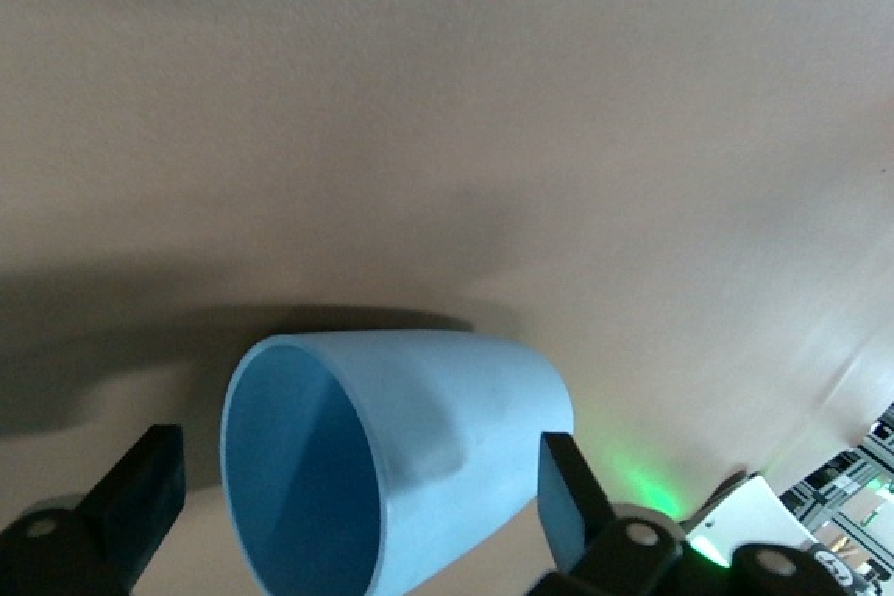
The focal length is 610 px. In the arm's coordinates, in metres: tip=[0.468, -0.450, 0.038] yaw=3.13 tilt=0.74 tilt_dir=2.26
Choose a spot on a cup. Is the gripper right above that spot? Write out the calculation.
Cup: pixel (442, 434)
Spot straight below the gripper: (361, 464)
Gap right in the picture ≈ 0.019 m
Gap up in the picture ≈ 0.014 m
Picture right, in the arm's axes = (cos(yaw), sin(yaw)) = (cos(3.13), sin(3.13)) = (-1.000, 0.012)
Picture up, in the arm's axes = (-sin(yaw), cos(yaw)) = (-0.012, -1.000)
Move = gap right × picture right + gap up × picture up = 0.019 × (-1.000, 0.012) + 0.014 × (-0.012, -1.000) = (-0.019, -0.014) m
New position = tip + move = (0.468, -0.450) + (-0.019, -0.014) = (0.449, -0.464) m
Length of the move = √((-0.019)² + (-0.014)²) = 0.024 m
Lined up (within 0.02 m)? 0.024 ≥ 0.02, so no
